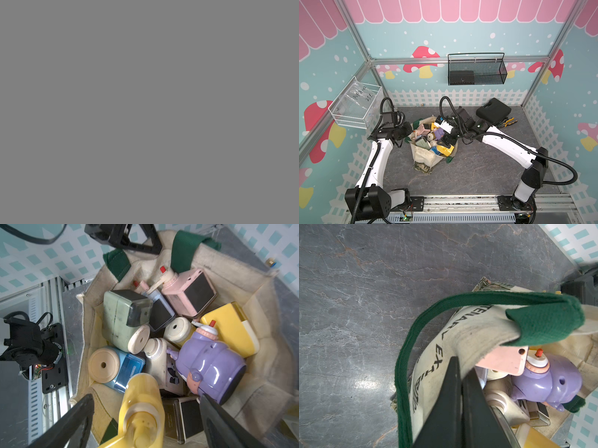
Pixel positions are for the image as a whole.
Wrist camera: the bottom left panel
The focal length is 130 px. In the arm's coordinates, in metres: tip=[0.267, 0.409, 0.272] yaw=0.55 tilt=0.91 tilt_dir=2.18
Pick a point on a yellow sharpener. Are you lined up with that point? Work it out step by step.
Yellow sharpener: pixel (139, 414)
Going straight down, the gripper lands at: (150, 402)
Offset right in the image ≈ -0.008 m
Offset up in the image ≈ -0.008 m
Image right, in the arm's axes = (cos(yaw), sin(yaw)) = (cos(0.55), sin(0.55)) = (0.853, 0.523)
Image up, in the arm's axes = (-sin(yaw), cos(yaw)) = (-0.523, 0.853)
Move = offset right × image right + offset up × image up = -0.008 × (0.853, 0.523) + (-0.008) × (-0.523, 0.853) = (-0.003, -0.011) m
Target = tip + move = (0.267, 0.409) + (-0.003, -0.011) = (0.264, 0.398) m
Distance to move = √((-0.003)² + (-0.011)²) = 0.011 m
Lined up (within 0.02 m)? 0.011 < 0.02, so yes
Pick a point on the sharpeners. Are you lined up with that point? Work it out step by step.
Sharpeners: pixel (120, 320)
Going straight down, the gripper lands at: (150, 402)
Offset right in the image ≈ -0.043 m
Offset up in the image ≈ 0.094 m
Image right, in the arm's axes = (cos(yaw), sin(yaw)) = (cos(0.55), sin(0.55)) = (0.853, 0.523)
Image up, in the arm's axes = (-sin(yaw), cos(yaw)) = (-0.523, 0.853)
Move = offset right × image right + offset up × image up = -0.043 × (0.853, 0.523) + 0.094 × (-0.523, 0.853) = (-0.086, 0.058) m
Target = tip + move = (0.267, 0.409) + (-0.086, 0.058) = (0.181, 0.467) m
Distance to move = √((-0.086)² + 0.058²) = 0.104 m
Lined up (within 0.02 m)? 0.104 ≥ 0.02, so no
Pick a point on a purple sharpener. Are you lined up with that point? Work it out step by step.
Purple sharpener: pixel (209, 363)
Going straight down, the gripper lands at: (150, 402)
Offset right in the image ≈ 0.070 m
Offset up in the image ≈ 0.039 m
Image right, in the arm's axes = (cos(yaw), sin(yaw)) = (cos(0.55), sin(0.55)) = (0.853, 0.523)
Image up, in the arm's axes = (-sin(yaw), cos(yaw)) = (-0.523, 0.853)
Move = offset right × image right + offset up × image up = 0.070 × (0.853, 0.523) + 0.039 × (-0.523, 0.853) = (0.039, 0.070) m
Target = tip + move = (0.267, 0.409) + (0.039, 0.070) = (0.306, 0.479) m
Distance to move = √(0.039² + 0.070²) = 0.080 m
Lined up (within 0.02 m)? 0.080 ≥ 0.02, so no
